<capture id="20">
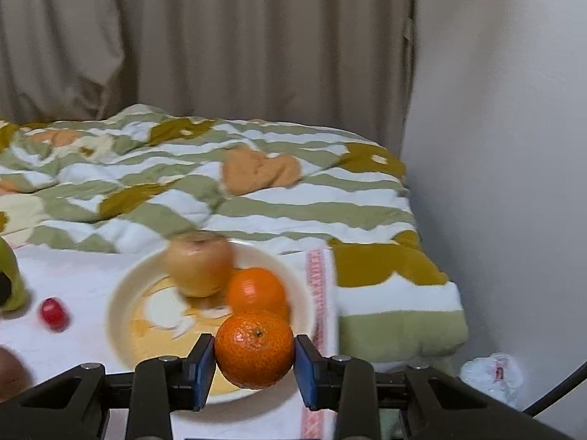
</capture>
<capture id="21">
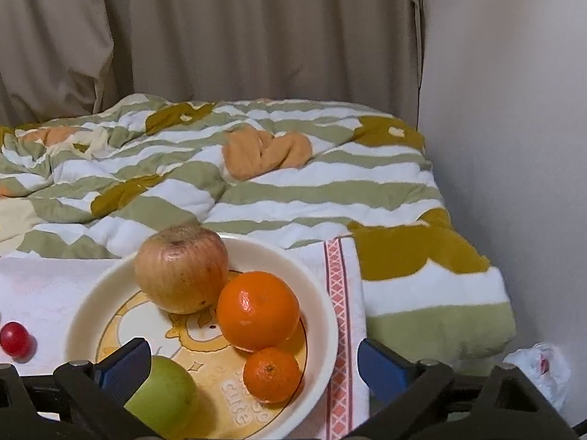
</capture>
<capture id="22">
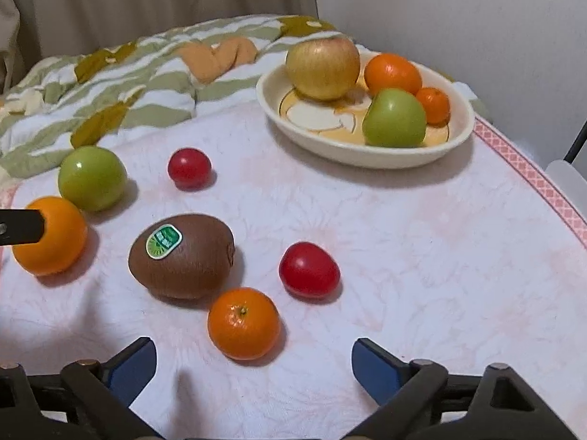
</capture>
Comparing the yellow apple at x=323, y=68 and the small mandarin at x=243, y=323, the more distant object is the yellow apple.
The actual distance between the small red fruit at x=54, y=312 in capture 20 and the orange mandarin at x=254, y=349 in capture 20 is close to 29 cm.
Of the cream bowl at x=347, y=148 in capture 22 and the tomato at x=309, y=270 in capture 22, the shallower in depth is the tomato.
